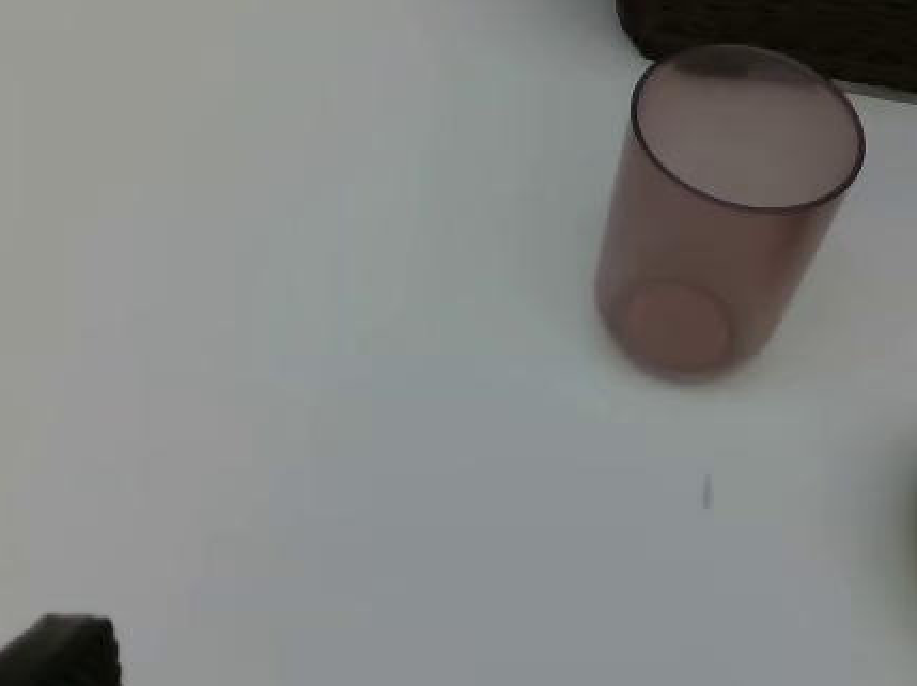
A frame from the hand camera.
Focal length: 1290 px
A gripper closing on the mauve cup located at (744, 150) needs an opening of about 6.2 cm.
